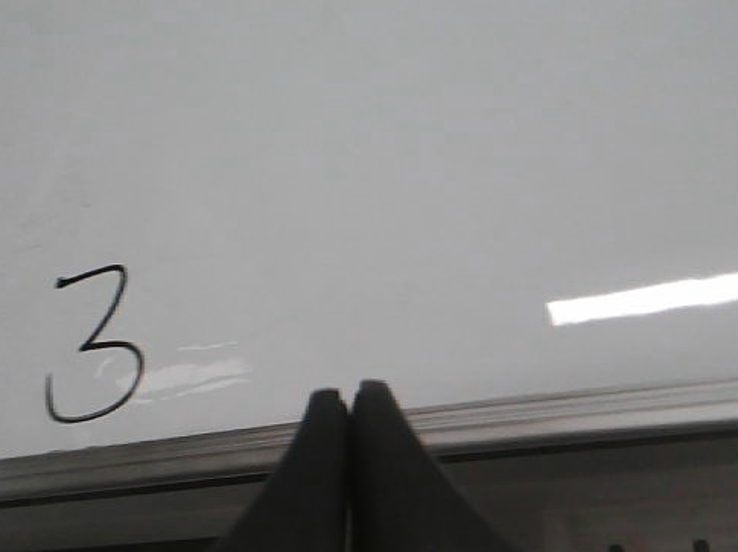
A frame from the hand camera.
The point at (510, 528) is how far from the camera? No need to be exact. Reply in plain English.
Answer: Estimated at 39 cm.
What's the depth to the point at (525, 429)? No need to be exact. Reply in plain English.
Answer: 32 cm or so.
what is distance of the point at (90, 101) to the camera
No need to be exact. Reply in plain English.
Answer: The depth is 41 cm.
How far does the camera sit from the point at (391, 263)? No need to be exact. Reply in plain English.
Answer: 35 cm, roughly.
What's the camera's distance to the point at (169, 418)? No need to be exact. Reply in plain English.
Answer: That's 38 cm.
